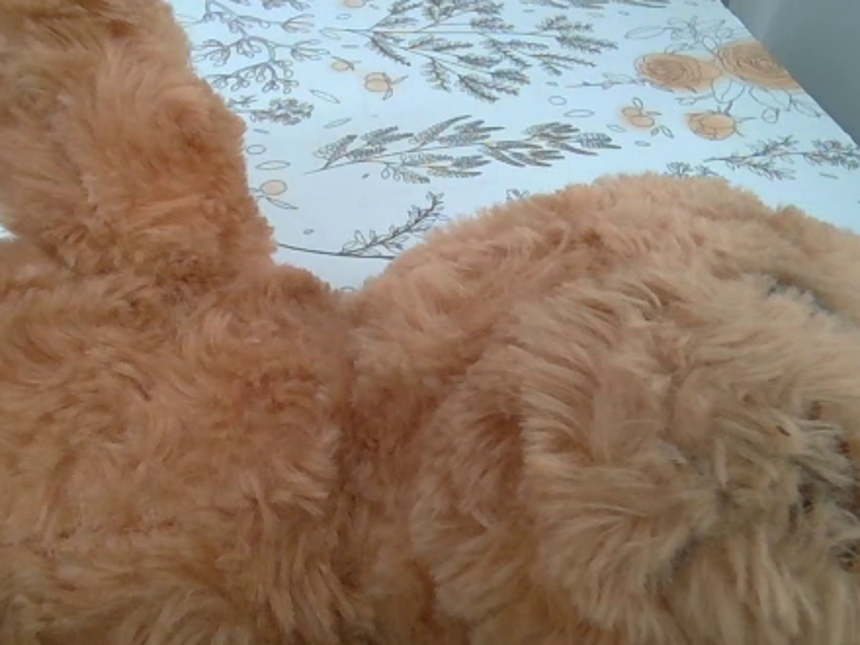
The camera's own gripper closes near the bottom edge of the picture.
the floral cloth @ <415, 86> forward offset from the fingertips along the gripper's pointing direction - 9.8 inches
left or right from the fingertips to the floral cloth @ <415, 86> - right
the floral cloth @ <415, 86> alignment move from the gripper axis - 0.8 inches right, then 1.3 inches up
